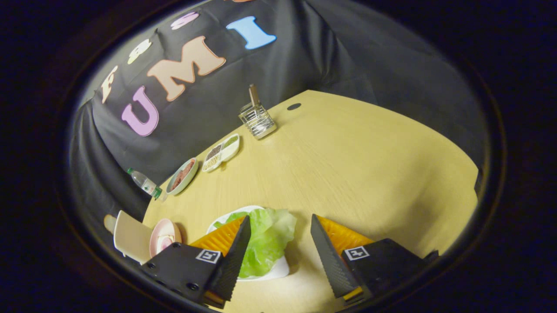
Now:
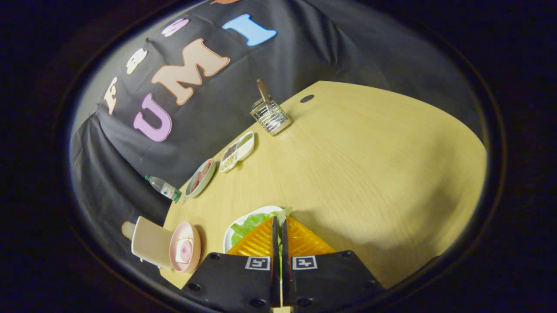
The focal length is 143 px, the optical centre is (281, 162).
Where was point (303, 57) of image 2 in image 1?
[297, 65]
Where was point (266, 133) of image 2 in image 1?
[251, 137]
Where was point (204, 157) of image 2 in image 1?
[188, 156]
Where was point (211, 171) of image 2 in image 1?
[193, 170]
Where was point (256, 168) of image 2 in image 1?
[239, 169]
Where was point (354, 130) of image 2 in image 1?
[336, 139]
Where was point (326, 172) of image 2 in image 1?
[306, 176]
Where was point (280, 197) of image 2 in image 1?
[263, 198]
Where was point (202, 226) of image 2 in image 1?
[183, 224]
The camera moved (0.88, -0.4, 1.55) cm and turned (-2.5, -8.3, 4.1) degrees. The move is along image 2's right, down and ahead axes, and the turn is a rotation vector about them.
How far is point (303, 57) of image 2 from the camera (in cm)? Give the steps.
In image 1: (297, 65)
Lens distortion: too large to triangulate
Estimated depth: about 48.7 cm
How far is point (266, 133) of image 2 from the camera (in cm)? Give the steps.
In image 1: (251, 137)
Lens distortion: small
Without the rotation = (251, 137) rotated by (2.5, 8.3, -4.1) degrees = (270, 133)
Parallax in x = 270 - 266 = 4 px, too small to triangulate
Estimated depth: about 45.3 cm
